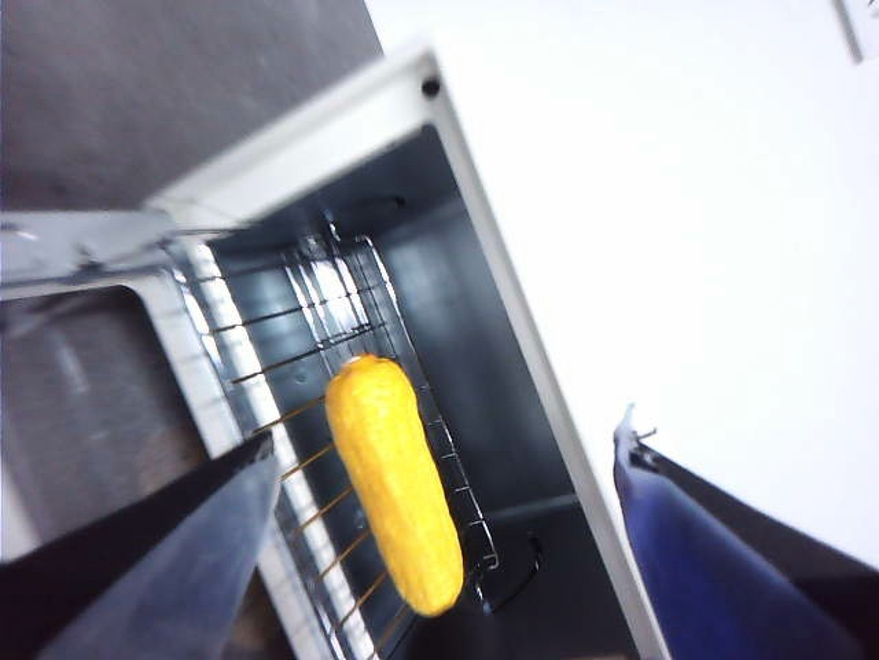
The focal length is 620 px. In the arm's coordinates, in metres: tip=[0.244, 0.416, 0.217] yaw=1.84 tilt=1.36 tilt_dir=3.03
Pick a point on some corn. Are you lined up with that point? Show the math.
Corn: pixel (390, 483)
Where the gripper would land if lowered vertically: left of the picture
Error right in the picture ≈ 0.115 m
Error up in the picture ≈ 0.076 m
Picture right, in the arm's axes = (cos(yaw), sin(yaw)) = (cos(1.84), sin(1.84)) = (-0.266, 0.964)
Picture up, in the arm's axes = (-sin(yaw), cos(yaw)) = (-0.964, -0.266)
Move = error right × picture right + error up × picture up = 0.115 × (-0.266, 0.964) + 0.076 × (-0.964, -0.266) = (-0.104, 0.091) m
Goal = tip + move = (0.244, 0.416) + (-0.104, 0.091) = (0.140, 0.507) m
Length of the move = √((-0.104)² + 0.091²) = 0.138 m
Lined up (within 0.02 m)? 0.138 ≥ 0.02, so no
